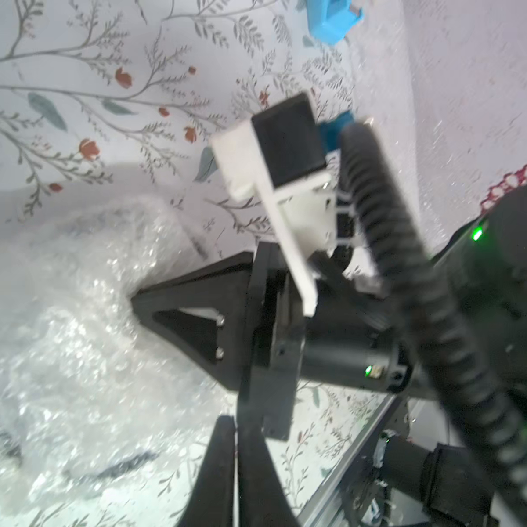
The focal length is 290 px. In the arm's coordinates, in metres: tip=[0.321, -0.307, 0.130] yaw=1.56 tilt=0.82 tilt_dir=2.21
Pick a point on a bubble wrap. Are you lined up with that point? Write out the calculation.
Bubble wrap: at (90, 401)
Going straight down, the gripper lands at: (123, 343)
Offset right in the image ≈ -0.025 m
Offset up in the image ≈ -0.021 m
Image right, in the arm's axes = (cos(yaw), sin(yaw)) = (cos(1.56), sin(1.56)) = (0.011, 1.000)
Image up, in the arm's axes = (-sin(yaw), cos(yaw)) = (-1.000, 0.011)
Move = offset right × image right + offset up × image up = -0.025 × (0.011, 1.000) + (-0.021) × (-1.000, 0.011) = (0.021, -0.025) m
Target = tip + move = (0.321, -0.307) + (0.021, -0.025) = (0.342, -0.332) m
Length of the move = √(0.021² + (-0.025)²) = 0.033 m
Lined up (within 0.02 m)? 0.033 ≥ 0.02, so no
